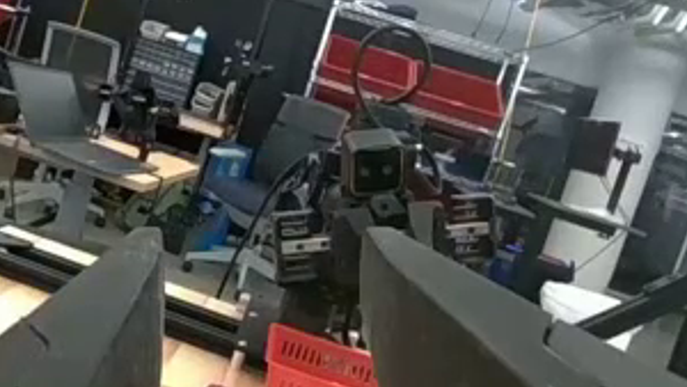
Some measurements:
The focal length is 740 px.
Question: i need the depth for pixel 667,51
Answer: 5.23 m

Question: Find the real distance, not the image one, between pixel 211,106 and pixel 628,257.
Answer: 2.82 m

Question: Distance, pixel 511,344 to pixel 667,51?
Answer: 5.63 m

